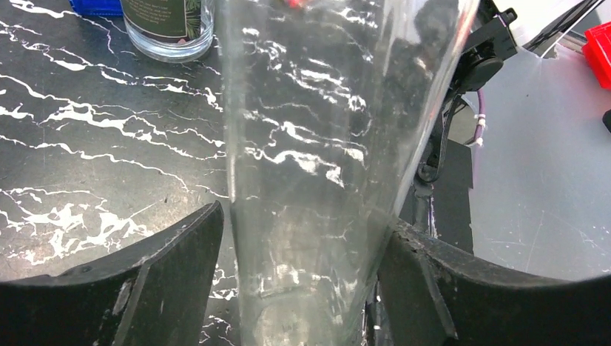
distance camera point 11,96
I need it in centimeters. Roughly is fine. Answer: 29
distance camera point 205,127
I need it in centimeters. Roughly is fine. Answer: 33
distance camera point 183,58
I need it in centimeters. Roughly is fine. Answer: 35
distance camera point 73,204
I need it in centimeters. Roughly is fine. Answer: 26
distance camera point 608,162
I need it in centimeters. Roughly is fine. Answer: 53
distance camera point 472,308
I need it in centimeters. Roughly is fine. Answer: 6
